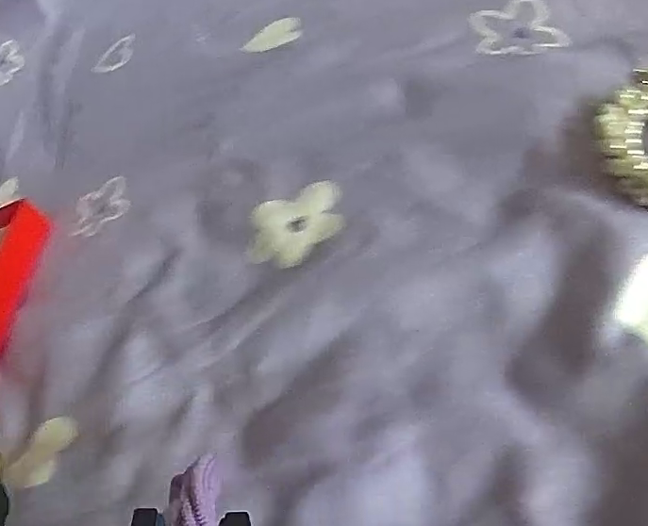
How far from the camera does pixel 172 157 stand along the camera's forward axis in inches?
12.11

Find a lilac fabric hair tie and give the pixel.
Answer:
(197, 517)

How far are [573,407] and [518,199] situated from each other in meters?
0.08

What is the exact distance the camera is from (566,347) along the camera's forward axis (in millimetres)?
157

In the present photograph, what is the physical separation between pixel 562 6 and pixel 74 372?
11.49 inches

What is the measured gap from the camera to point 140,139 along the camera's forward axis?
0.33 meters

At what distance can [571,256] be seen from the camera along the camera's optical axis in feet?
0.57

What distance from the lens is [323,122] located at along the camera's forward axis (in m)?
0.27

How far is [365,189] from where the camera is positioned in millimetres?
228

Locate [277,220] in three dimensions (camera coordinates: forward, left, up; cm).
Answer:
(24.0, 1.9, 1.8)

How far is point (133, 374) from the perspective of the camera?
0.22 m

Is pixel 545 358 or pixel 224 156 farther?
pixel 224 156

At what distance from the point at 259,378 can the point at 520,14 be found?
0.21m

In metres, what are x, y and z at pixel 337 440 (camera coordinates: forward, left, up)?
(0.163, -0.005, -0.051)

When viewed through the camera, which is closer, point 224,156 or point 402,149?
point 402,149

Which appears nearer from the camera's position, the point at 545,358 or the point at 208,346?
the point at 545,358

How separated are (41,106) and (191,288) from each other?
0.29 meters

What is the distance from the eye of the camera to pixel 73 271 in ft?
0.95
